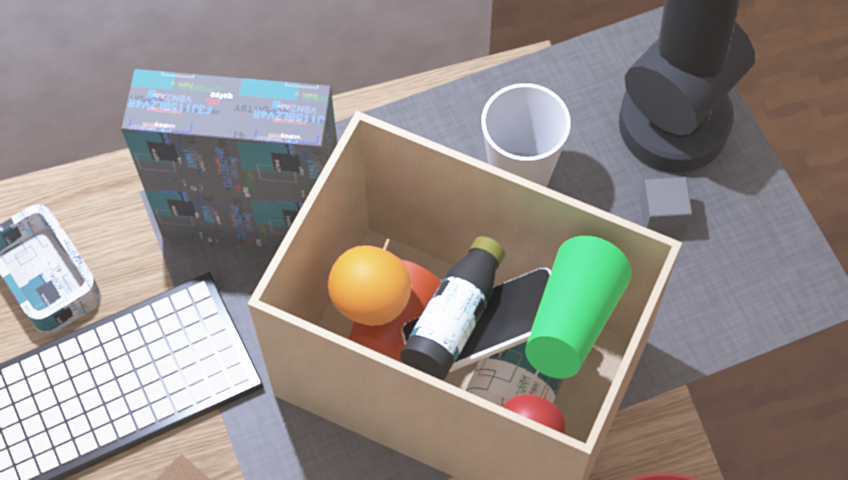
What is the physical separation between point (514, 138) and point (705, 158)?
192 mm

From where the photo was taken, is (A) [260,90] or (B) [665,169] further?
(B) [665,169]

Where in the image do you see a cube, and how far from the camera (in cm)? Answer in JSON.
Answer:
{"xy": [666, 205], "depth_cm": 144.0}

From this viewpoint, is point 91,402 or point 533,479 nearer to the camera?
point 533,479

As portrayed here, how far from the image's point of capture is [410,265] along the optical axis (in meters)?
1.337

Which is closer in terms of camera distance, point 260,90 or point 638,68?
point 260,90

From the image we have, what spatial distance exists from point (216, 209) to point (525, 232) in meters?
0.300

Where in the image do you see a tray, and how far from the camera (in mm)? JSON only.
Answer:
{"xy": [45, 270], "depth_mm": 1455}

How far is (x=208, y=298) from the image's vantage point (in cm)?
142.9

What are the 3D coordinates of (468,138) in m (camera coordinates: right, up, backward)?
(0.046, 0.104, -1.521)

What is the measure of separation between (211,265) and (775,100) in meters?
1.102

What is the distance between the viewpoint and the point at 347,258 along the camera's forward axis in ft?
4.164

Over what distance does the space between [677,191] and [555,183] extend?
0.126 metres

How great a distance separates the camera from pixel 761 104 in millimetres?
2237

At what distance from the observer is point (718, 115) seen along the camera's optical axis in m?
1.490

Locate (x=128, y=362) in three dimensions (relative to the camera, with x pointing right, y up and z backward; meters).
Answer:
(-0.279, -0.116, -1.398)

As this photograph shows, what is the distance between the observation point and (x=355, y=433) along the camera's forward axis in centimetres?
138.4

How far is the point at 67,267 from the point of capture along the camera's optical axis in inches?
57.34

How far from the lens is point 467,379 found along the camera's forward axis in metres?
1.403
